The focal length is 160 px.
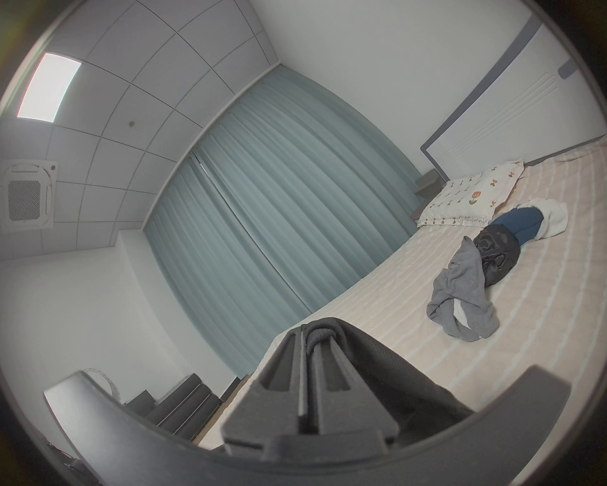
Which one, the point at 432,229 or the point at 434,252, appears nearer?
the point at 434,252

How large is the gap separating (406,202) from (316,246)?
0.962 metres

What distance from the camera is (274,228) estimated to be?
1.619 meters

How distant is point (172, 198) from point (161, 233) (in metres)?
0.595

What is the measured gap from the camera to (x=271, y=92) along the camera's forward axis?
1.530 metres

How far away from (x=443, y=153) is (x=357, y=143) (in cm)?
80.4

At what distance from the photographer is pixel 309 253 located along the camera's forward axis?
156.4 centimetres

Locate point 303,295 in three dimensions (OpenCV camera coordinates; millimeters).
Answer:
(9, 524, 1604)

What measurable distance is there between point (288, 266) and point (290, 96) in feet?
6.283

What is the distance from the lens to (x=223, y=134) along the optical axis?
5.538 ft

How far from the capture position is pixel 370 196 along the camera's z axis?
1.417 metres

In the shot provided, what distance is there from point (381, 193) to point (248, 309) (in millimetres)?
1856

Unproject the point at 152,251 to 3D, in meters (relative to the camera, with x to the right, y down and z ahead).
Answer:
(-2.481, 0.131, 2.105)

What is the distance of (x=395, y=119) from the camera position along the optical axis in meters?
1.039

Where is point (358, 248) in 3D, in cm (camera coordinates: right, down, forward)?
(51.8, 5.1, 146.6)

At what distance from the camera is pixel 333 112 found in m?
1.421

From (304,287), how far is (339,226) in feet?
2.229

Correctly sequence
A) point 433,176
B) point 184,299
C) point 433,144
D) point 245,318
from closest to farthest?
1. point 433,144
2. point 433,176
3. point 245,318
4. point 184,299

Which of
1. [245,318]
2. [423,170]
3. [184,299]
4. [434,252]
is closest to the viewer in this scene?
[434,252]

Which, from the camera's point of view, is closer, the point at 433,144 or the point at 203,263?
the point at 433,144

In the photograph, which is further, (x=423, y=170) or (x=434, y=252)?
(x=423, y=170)

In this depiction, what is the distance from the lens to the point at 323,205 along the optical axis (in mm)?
1507

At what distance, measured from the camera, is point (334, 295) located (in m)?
1.542
